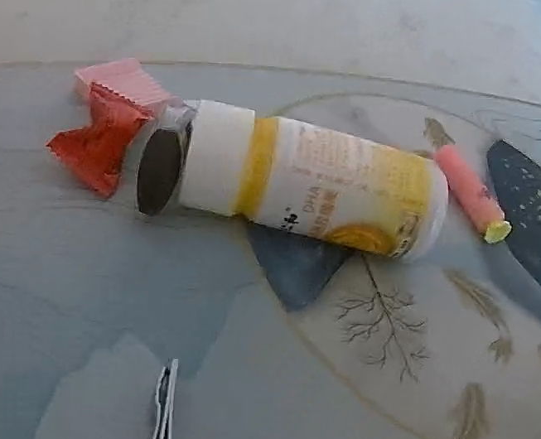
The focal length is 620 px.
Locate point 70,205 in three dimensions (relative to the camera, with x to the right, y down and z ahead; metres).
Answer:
(-0.081, -0.007, 0.244)

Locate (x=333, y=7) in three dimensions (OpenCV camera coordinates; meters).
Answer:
(0.053, -0.166, 0.467)

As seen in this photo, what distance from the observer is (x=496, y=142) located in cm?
38.9

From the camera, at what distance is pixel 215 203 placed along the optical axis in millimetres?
240

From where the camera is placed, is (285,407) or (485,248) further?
(485,248)

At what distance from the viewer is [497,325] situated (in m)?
0.265

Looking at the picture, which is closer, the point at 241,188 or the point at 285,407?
the point at 285,407

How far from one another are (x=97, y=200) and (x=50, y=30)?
0.501ft

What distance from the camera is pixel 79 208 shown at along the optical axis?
0.801 ft

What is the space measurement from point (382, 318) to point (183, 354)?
0.085 m

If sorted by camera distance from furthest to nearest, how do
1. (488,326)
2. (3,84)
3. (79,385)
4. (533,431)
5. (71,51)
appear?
1. (71,51)
2. (3,84)
3. (488,326)
4. (533,431)
5. (79,385)

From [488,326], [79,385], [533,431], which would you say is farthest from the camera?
[488,326]

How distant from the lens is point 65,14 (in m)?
0.360

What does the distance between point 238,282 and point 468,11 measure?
46.2cm

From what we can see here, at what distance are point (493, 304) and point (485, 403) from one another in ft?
0.189

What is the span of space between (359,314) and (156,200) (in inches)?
3.59

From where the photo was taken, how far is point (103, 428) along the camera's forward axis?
18.0 centimetres

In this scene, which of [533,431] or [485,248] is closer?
[533,431]

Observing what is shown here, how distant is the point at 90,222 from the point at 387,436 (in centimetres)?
14.0

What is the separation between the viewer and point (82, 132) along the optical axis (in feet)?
0.824

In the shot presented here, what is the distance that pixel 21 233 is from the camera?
0.744ft

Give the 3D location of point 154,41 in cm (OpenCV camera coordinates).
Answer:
(-6.6, -10.8, 35.8)

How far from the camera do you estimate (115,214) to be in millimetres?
247
